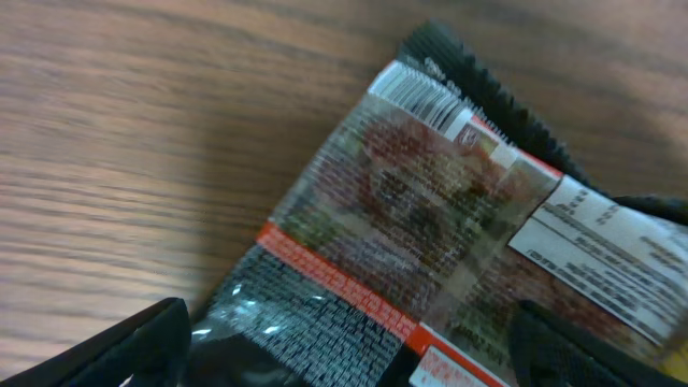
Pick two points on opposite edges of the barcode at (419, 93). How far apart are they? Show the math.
Actual size: about 1.2 cm
Endpoints: (409, 112), (429, 77)
Apparent size = sqrt((429 - 409)^2 + (112 - 77)^2) = 40 px
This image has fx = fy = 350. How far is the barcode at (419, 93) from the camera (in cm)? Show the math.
Distance = focal length * actual size / apparent size = 350 * 1.2 / 40 = 10.5 cm
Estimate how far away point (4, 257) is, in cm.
12.1
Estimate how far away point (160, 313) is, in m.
0.083
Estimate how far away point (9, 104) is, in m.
0.121
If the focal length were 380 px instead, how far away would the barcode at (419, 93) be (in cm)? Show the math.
Distance = focal length * actual size / apparent size = 380 * 1.2 / 40 = 11.4 cm
